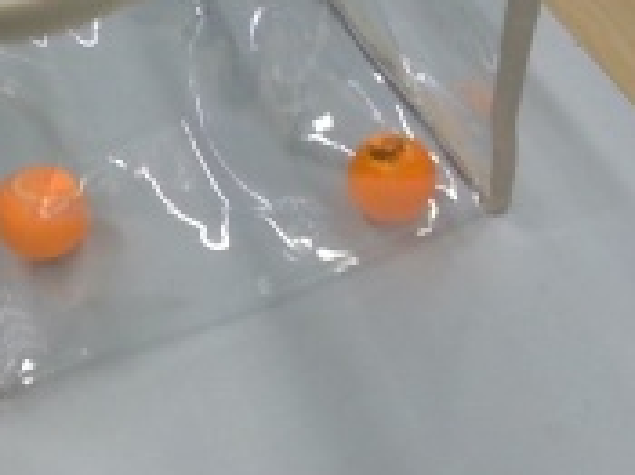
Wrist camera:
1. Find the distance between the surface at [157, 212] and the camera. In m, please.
about 0.364 meters
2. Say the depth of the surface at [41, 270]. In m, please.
about 0.345 meters
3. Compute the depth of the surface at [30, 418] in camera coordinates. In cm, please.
about 31.2 centimeters
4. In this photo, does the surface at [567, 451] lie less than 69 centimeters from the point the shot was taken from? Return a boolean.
true
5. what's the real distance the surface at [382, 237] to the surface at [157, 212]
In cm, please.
about 10.4 centimeters
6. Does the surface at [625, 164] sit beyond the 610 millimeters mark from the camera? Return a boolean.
false
